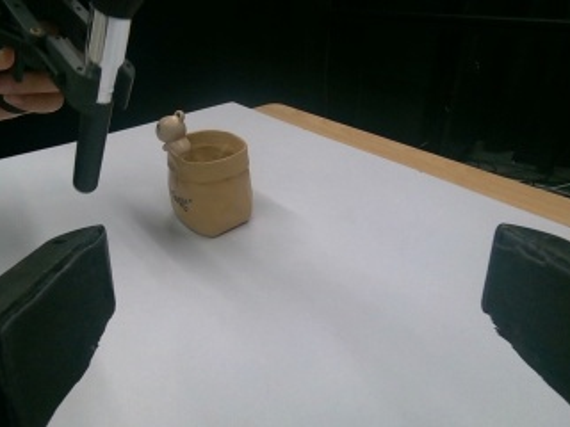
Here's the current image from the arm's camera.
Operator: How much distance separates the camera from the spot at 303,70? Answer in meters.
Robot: ~1.334 meters.
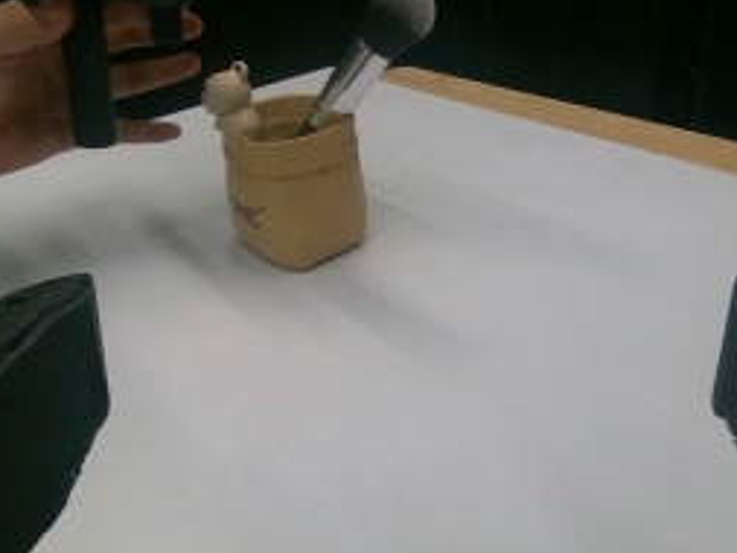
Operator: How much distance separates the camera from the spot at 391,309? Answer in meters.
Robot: ~0.317 meters.
